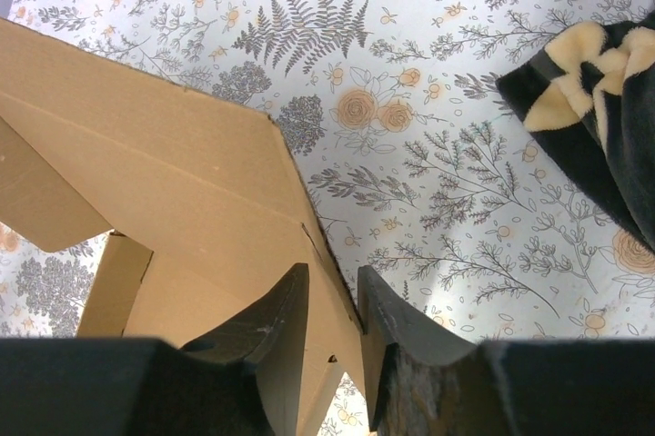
**Question:** What is the separation between the fingertips and the blanket near (610, 95)?
A. 56.0 inches
B. 10.2 inches
C. 31.7 inches
D. 18.0 inches
**Answer:** B

**Question:** So is the plain brown corrugated-cardboard paper box near (94, 150) left of the fingers, or right of them?
A. left
B. right
**Answer:** A

**Question:** Along the direction of approach, how far does the plain brown corrugated-cardboard paper box near (94, 150) lie ahead of the tips?
A. 1.7 inches
B. 3.4 inches
**Answer:** B

